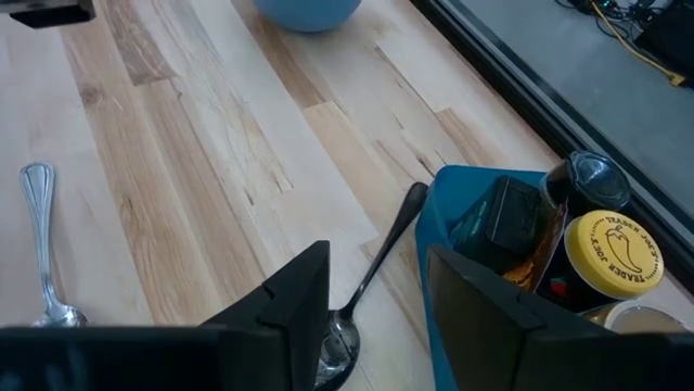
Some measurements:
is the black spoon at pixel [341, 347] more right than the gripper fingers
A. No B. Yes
A
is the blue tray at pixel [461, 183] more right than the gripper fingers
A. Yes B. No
A
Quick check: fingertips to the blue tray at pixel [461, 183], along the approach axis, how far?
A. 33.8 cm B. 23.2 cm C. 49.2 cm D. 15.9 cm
D
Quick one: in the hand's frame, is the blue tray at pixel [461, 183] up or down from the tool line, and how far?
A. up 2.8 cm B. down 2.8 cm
B
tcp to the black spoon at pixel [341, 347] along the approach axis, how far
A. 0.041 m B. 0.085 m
B
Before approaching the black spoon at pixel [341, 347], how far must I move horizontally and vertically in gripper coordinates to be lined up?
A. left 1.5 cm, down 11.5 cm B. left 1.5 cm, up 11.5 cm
A
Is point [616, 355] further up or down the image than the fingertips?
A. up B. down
B
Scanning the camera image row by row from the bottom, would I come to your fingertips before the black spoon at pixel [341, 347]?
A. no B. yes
A
